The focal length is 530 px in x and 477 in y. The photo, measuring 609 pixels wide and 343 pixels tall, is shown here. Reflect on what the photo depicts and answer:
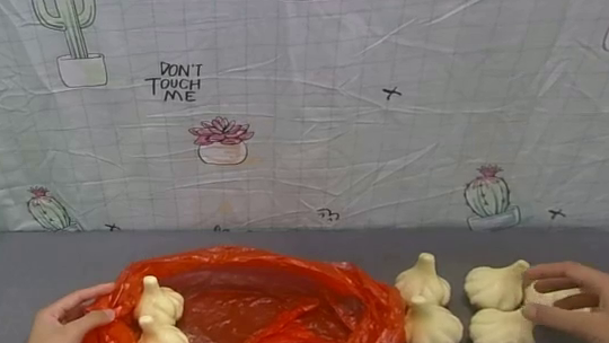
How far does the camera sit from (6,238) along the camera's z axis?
733 mm

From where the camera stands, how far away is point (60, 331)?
1.704 ft

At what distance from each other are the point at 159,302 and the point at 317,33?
39.0 centimetres

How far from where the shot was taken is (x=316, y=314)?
0.659m

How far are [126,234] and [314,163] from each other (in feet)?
1.027

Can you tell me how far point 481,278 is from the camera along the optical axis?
0.680 meters

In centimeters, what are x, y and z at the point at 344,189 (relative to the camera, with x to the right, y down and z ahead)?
(5.1, 2.7, 76.5)

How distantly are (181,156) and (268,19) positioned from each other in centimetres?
23.5

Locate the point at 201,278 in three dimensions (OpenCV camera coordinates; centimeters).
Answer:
(-13.2, 15.5, 68.1)

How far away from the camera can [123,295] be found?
23.78 inches

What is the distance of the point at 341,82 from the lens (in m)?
0.669

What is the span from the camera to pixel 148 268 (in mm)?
628

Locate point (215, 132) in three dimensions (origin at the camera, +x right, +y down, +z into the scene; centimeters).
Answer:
(-11.6, -5.7, 69.4)

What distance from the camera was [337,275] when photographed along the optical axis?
647mm

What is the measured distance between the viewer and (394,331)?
593mm
